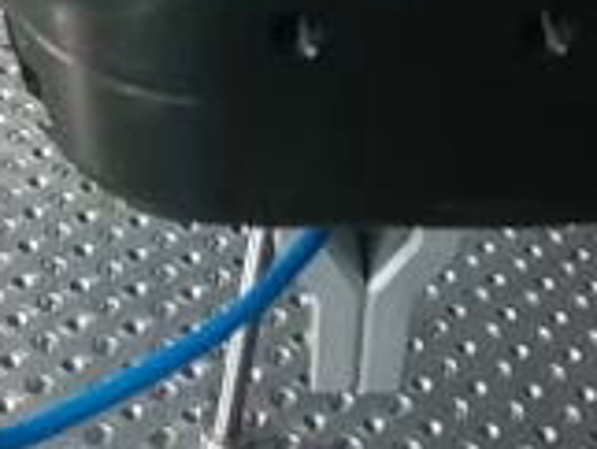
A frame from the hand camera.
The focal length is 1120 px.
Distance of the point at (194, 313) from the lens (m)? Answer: It's roughly 0.397 meters from the lens.
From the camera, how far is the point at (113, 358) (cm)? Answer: The camera is 37.4 centimeters from the point at (113, 358).
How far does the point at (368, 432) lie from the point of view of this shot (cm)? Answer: Somewhere near 37.1 centimeters.
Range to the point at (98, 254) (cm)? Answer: Around 41.5 centimeters.
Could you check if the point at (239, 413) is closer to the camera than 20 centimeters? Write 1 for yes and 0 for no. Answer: 0
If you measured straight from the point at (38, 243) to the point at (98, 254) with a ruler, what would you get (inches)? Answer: Estimated: 0.9 inches.
